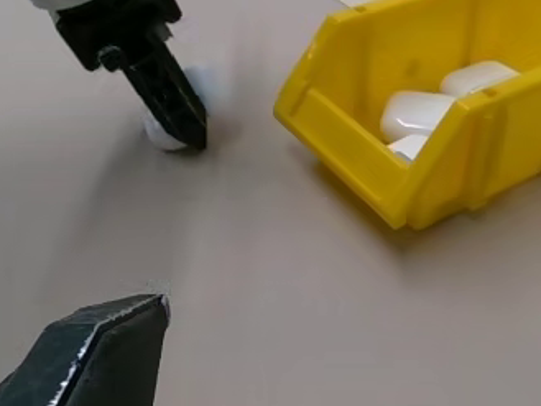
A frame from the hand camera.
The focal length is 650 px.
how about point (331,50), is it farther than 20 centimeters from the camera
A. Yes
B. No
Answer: A. Yes
